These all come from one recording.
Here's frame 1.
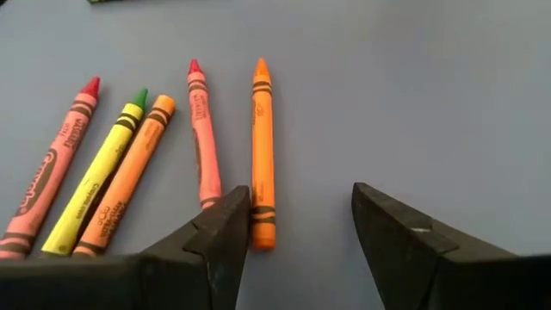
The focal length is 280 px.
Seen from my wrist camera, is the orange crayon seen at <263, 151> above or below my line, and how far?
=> Up by 0.017 metres
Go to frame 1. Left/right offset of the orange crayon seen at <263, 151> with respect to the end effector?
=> Left by 0.016 metres
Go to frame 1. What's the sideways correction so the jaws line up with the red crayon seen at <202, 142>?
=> Left by 0.041 metres
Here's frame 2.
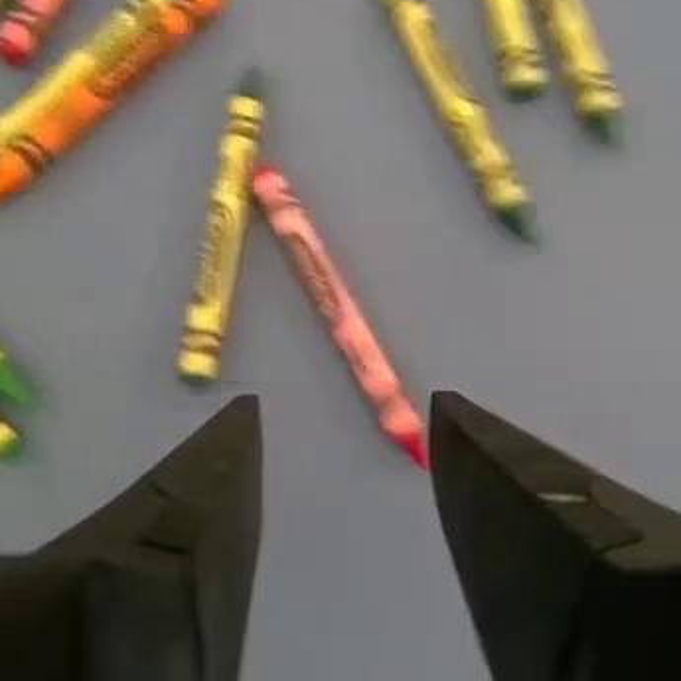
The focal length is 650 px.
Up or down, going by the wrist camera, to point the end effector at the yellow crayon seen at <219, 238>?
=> Up
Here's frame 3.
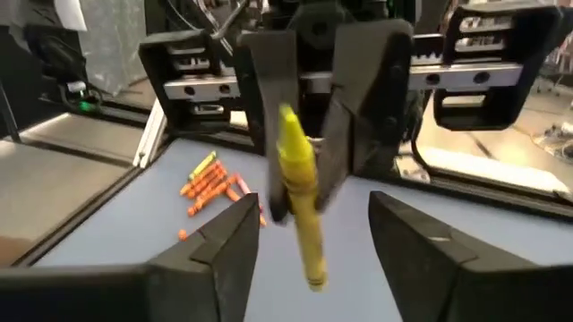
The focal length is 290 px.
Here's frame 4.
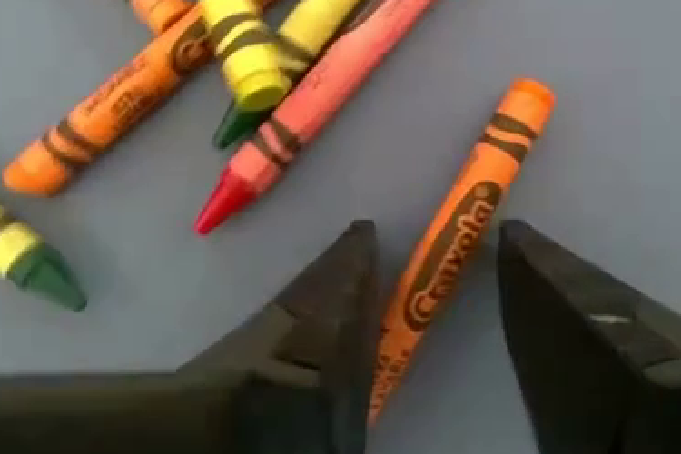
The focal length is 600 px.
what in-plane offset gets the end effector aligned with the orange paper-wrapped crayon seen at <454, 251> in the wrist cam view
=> Right by 0.003 metres, up by 0.004 metres
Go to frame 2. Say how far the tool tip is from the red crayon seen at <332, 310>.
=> Around 0.067 metres
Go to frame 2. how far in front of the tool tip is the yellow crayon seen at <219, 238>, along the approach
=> Around 0.073 metres
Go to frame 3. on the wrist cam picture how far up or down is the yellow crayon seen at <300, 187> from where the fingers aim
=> Up by 0.016 metres
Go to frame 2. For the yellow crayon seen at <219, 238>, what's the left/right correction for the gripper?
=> Left by 0.028 metres
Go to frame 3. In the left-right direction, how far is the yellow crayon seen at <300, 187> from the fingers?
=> Left by 0.006 metres
